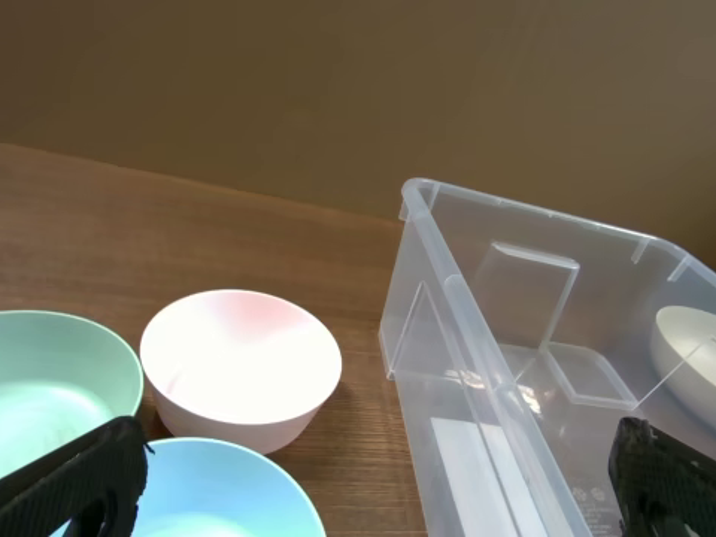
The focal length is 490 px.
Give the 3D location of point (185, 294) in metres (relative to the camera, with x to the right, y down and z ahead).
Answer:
(-0.141, 0.022, 0.405)

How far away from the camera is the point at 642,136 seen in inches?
24.35

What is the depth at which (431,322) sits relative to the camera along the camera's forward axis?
12.03 inches

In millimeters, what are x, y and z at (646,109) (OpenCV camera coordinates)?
(370, -204, 599)

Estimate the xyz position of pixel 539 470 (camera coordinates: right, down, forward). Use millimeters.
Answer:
(64, 71, 167)

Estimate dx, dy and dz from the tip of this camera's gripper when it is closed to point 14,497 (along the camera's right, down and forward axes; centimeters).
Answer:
(-4.9, -0.4, -3.0)

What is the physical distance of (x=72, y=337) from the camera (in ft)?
0.936

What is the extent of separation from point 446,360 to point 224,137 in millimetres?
410

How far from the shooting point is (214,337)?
0.340m

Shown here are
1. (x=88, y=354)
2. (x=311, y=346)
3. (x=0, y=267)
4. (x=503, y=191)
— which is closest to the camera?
(x=88, y=354)

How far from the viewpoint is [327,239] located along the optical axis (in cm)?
55.3

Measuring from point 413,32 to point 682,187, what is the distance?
44.9 cm

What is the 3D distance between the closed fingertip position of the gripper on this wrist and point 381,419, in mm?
259

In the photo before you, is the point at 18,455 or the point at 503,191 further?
the point at 503,191

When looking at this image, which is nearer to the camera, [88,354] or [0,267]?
[88,354]

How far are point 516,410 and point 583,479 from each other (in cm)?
20.7

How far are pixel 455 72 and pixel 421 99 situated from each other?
0.049 metres

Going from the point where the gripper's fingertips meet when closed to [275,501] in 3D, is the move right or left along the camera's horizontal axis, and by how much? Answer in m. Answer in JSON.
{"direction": "left", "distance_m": 0.044}

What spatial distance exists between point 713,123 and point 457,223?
47.5 cm

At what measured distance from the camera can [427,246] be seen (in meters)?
0.290

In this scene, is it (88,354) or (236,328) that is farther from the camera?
(236,328)

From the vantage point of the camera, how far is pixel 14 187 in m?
0.477

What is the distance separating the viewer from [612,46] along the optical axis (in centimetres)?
55.4

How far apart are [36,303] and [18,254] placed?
2.67 inches

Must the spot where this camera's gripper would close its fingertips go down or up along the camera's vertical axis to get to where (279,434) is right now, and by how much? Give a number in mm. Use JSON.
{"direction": "down", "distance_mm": 58}

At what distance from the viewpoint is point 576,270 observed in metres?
0.428

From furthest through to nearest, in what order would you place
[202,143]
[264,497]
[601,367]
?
[202,143] > [601,367] > [264,497]
